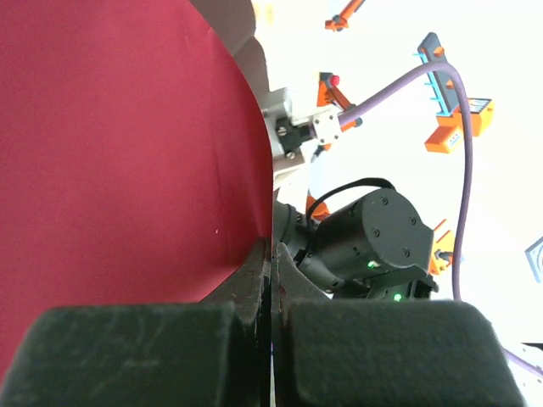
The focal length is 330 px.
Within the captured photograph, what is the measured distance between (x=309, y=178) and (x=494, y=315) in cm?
51.7

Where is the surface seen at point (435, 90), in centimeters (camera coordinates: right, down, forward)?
(35.3, -24.0, 69.5)

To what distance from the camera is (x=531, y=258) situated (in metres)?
0.675

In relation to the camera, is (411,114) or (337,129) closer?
(337,129)

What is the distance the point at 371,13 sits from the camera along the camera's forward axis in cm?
72.1

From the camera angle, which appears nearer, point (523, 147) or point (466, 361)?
point (466, 361)

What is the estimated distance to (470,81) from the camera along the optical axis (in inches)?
26.23

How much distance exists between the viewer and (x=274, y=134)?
0.732ft

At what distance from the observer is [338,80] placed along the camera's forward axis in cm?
77.7

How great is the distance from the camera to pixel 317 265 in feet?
0.910

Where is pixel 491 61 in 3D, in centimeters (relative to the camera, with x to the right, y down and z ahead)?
(43.9, -28.0, 64.6)

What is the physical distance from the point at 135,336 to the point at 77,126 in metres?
0.151

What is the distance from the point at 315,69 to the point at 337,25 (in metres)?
0.155

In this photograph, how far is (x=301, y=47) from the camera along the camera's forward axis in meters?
0.604

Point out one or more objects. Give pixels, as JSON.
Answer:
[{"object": "sheet", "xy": [127, 153]}]

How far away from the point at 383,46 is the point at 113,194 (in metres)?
0.738

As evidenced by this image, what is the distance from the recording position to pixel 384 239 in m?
0.220

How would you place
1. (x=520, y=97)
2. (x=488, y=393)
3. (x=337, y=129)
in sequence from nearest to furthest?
(x=488, y=393) → (x=337, y=129) → (x=520, y=97)
